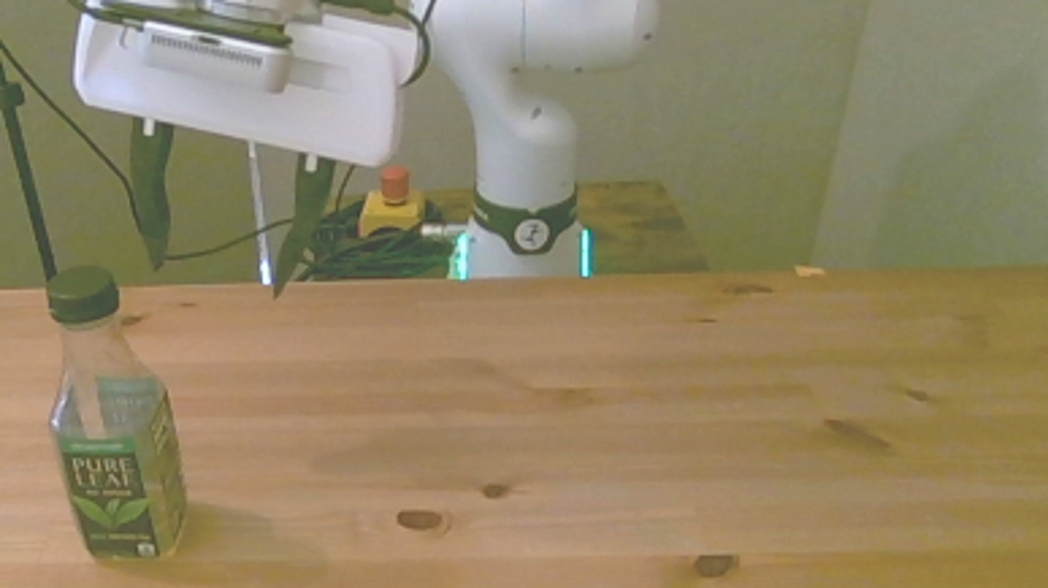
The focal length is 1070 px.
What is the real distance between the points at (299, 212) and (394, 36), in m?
0.120
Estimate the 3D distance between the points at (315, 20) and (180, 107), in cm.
9.8
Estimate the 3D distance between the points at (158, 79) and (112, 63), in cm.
3.0
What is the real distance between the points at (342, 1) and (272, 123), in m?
0.081
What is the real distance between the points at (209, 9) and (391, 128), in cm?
12.3
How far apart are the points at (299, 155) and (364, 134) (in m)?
0.045
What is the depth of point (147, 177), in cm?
67.5
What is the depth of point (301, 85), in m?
0.625
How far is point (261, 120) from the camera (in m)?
0.638
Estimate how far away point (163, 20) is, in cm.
62.7
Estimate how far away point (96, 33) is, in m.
0.636
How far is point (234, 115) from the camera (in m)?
0.640
